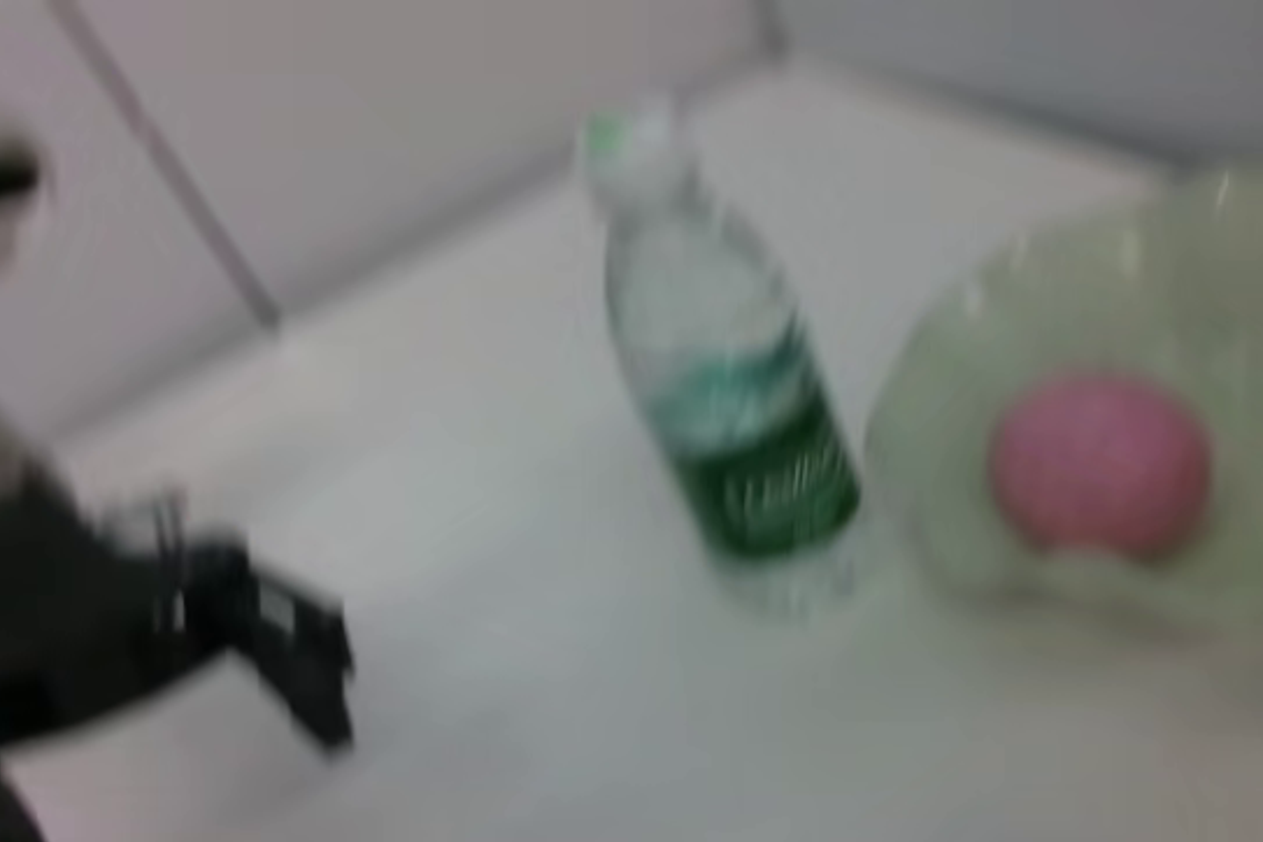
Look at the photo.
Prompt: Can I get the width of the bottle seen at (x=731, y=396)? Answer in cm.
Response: 5.7 cm

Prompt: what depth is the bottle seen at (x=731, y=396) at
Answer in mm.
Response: 420 mm

